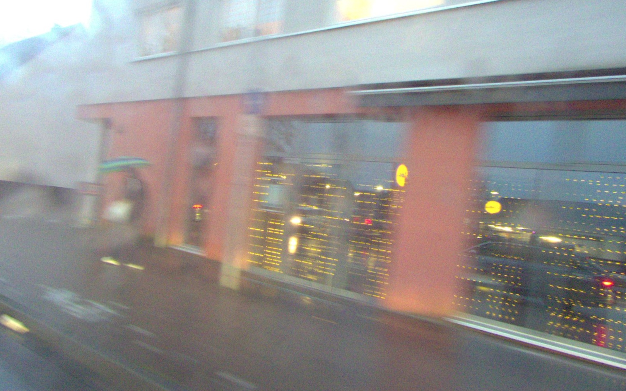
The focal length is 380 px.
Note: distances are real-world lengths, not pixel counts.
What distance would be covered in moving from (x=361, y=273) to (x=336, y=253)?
1.74 feet

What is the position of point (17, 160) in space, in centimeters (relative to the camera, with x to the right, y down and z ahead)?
(-1369, -156, 1714)

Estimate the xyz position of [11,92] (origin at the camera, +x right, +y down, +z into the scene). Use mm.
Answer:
(-13535, -4432, 16633)

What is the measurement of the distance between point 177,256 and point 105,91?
5.26 meters

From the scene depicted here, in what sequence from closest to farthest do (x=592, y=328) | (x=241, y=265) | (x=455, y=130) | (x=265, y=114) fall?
1. (x=592, y=328)
2. (x=455, y=130)
3. (x=265, y=114)
4. (x=241, y=265)

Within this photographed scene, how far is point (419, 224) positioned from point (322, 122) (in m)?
2.47

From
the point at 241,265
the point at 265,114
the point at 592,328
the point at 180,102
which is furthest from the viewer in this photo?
the point at 180,102

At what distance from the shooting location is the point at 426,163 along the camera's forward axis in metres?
5.74

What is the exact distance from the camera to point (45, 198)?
60.5ft

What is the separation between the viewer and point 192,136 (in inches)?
337

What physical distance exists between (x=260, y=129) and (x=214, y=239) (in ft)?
9.40

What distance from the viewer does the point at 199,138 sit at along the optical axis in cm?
858

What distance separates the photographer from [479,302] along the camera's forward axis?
529cm

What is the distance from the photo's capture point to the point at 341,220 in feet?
21.3

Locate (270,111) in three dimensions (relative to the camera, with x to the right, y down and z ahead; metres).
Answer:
(-0.66, -1.24, 5.87)

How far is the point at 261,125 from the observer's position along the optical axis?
5.95 m

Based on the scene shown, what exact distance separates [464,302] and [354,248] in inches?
74.7

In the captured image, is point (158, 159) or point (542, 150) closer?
point (542, 150)

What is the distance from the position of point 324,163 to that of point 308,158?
348 millimetres

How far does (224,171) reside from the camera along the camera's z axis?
25.7ft

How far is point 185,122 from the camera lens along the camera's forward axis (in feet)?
28.2

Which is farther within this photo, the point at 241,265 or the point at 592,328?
the point at 241,265

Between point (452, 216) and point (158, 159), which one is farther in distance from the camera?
point (158, 159)
